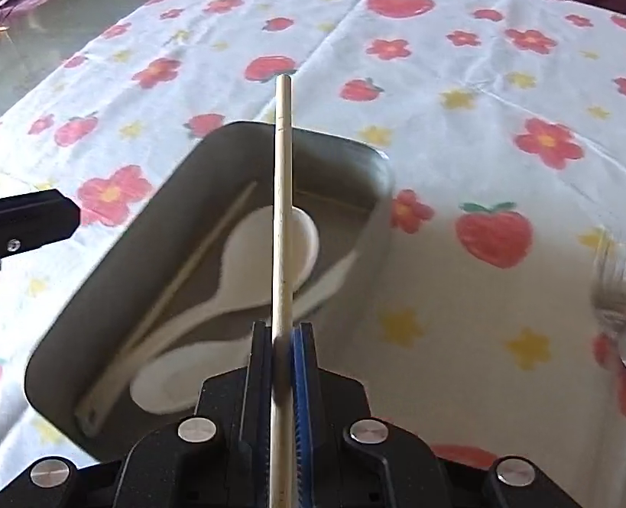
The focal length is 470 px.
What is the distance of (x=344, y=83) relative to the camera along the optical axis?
394 mm

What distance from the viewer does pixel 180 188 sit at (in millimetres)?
271

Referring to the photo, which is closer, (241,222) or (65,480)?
(65,480)

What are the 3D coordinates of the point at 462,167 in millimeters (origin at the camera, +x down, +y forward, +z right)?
(-59, 315, 106)

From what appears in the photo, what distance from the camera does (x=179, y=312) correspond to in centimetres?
26.6

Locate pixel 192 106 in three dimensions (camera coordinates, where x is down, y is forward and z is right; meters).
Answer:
(-0.133, 0.402, -0.109)

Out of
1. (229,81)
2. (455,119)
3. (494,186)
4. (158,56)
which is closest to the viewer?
(494,186)

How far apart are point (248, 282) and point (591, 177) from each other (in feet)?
0.82

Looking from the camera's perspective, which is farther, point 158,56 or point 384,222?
point 158,56

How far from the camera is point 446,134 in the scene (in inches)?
13.29

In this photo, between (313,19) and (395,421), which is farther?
(313,19)

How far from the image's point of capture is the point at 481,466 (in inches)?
7.77

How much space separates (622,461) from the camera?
183 mm

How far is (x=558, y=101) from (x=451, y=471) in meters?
0.37

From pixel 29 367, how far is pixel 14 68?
57.1cm

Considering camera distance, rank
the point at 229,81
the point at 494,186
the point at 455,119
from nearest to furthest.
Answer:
1. the point at 494,186
2. the point at 455,119
3. the point at 229,81

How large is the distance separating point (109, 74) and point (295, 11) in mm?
229

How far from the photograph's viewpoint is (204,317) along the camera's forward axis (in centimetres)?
24.6

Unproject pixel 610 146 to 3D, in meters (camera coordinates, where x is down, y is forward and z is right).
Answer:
(-0.080, 0.313, 0.237)

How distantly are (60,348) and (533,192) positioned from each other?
30.3cm

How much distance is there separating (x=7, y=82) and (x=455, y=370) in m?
0.65

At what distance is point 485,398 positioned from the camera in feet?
0.72

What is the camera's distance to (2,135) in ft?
1.41
